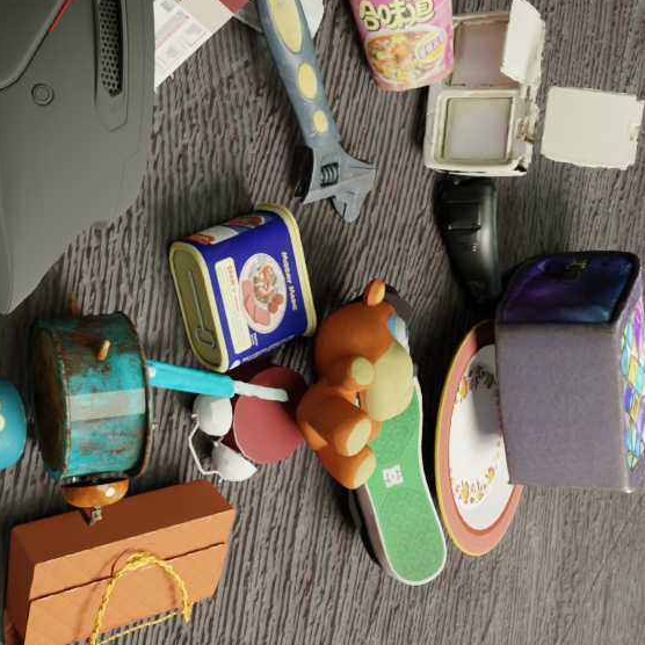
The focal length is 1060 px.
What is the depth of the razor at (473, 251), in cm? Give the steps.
Edge pixels: (469, 176), (477, 308)
Actual size across the line of sight ≈ 12.7 cm
Size in the image = √((477 − 469)² + (308 − 176)²) = 132 px
Depth = focal length × actual size ÷ size in the image = 1060 × 12.7 ÷ 132 = 102.0 cm
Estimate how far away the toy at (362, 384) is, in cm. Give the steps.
Edge pixels: (386, 283), (334, 478)
Actual size across the line of sight ≈ 16.7 cm
Size in the image = √((386 − 334)² + (478 − 283)²) = 202 px
Depth = focal length × actual size ÷ size in the image = 1060 × 16.7 ÷ 202 = 87.6 cm
